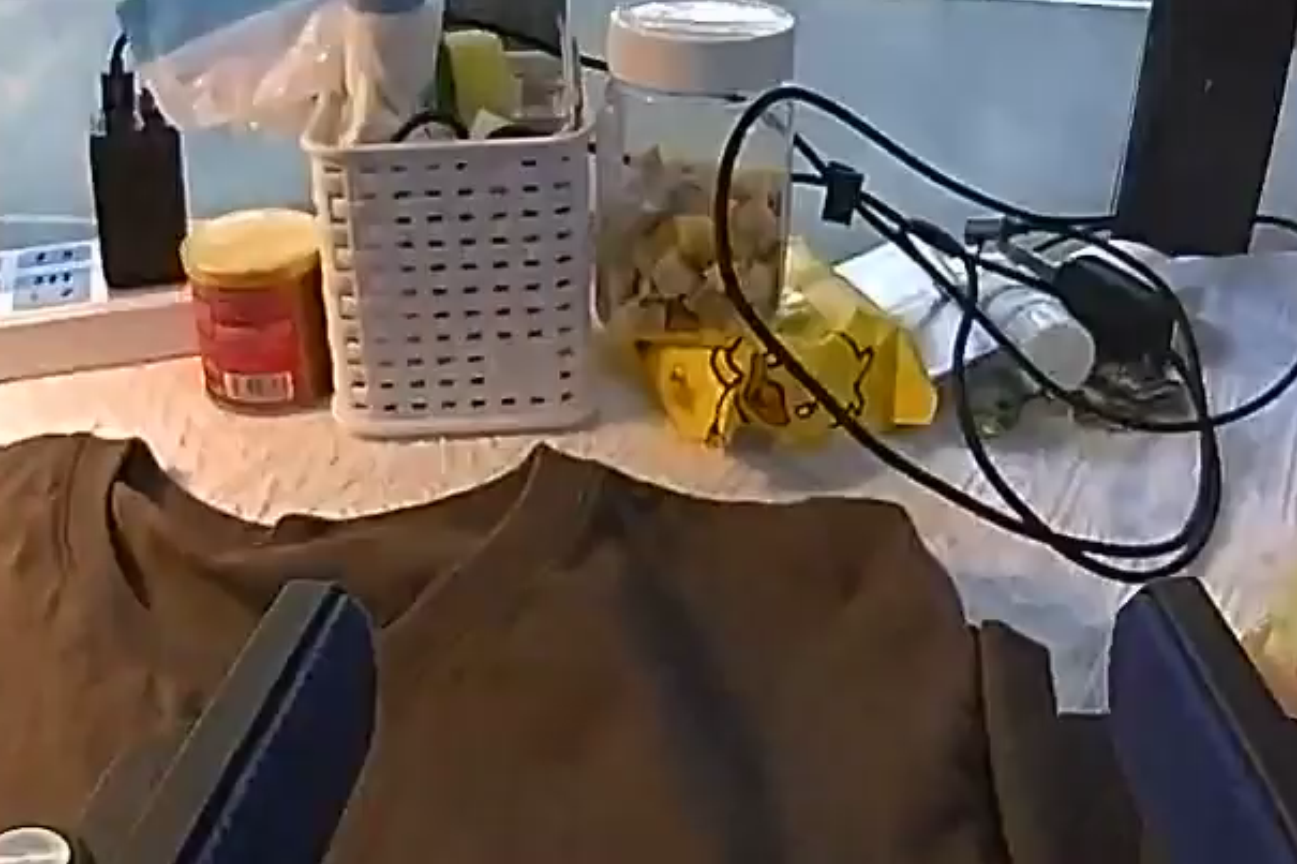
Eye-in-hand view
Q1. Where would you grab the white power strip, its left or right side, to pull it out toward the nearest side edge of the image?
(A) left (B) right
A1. A

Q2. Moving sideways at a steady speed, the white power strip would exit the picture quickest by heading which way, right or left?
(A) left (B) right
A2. A

